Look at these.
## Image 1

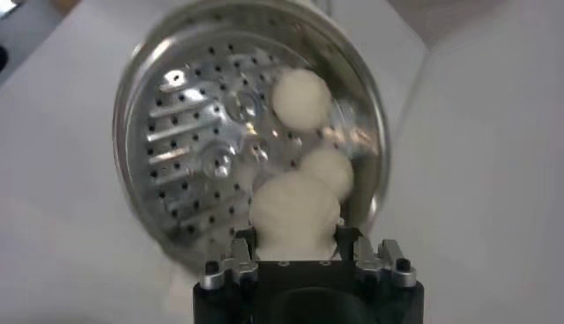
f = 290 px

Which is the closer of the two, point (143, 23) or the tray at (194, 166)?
The tray at (194, 166).

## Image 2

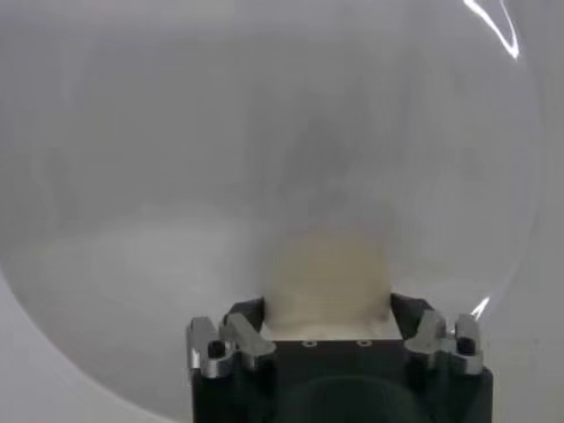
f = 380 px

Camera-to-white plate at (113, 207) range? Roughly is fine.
~21 cm.

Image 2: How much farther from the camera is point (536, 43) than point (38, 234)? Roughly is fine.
~4 cm.

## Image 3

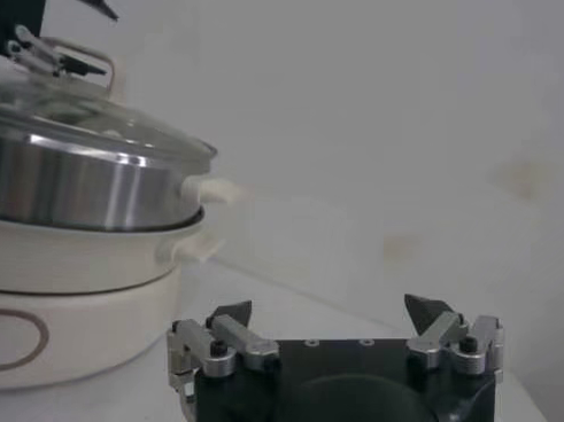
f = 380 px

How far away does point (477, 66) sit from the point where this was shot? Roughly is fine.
~56 cm.

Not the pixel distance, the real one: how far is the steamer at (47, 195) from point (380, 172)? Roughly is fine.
~47 cm.

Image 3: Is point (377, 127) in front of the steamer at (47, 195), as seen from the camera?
No.

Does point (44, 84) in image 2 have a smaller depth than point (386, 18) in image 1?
Yes.

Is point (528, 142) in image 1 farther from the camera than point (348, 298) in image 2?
Yes.

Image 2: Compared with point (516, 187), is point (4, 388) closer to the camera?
Yes.

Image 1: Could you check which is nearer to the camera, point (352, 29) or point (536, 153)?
Point (536, 153).

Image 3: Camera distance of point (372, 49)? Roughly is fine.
~59 cm.

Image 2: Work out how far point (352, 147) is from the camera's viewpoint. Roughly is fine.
~23 cm.

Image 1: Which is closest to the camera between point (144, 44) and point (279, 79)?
Point (144, 44).

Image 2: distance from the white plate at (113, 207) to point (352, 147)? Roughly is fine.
~14 cm.

